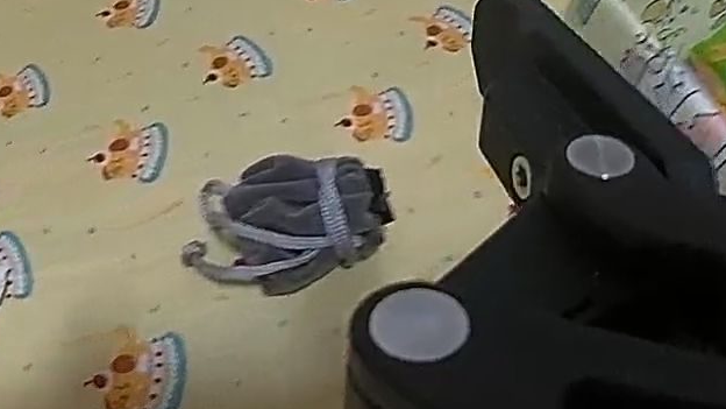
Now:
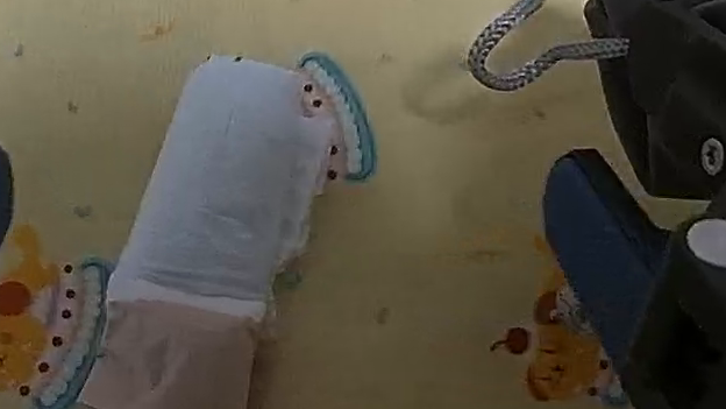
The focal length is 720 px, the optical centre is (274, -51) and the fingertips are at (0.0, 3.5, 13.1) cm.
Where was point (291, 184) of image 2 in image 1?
out of view
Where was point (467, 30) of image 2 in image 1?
[95, 214]
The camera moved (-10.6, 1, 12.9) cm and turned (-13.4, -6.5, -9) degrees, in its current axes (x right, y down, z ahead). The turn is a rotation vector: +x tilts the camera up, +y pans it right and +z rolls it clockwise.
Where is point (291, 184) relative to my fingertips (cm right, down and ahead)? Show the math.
Match in image 1: out of view, so can't triangulate
Depth ≈ 14.8 cm
Right of the camera ≈ 0.4 cm
Down from the camera ≈ 5.0 cm
Offset = (right, down, depth) - fingertips = (0.4, 5.0, 14.8) - (0.0, 3.5, 13.1) = (0.4, 1.5, 1.7) cm
Would the fingertips close on that exact spot? no
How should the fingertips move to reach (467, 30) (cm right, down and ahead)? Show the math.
Match in image 1: (95, 214)
Lens distortion: too large to triangulate
Depth ≈ 18.8 cm
Right of the camera ≈ 5.2 cm
Down from the camera ≈ 2.2 cm
Offset = (right, down, depth) - fingertips = (5.2, 2.2, 18.8) - (0.0, 3.5, 13.1) = (5.2, -1.3, 5.7) cm
Would the fingertips close on that exact spot? no
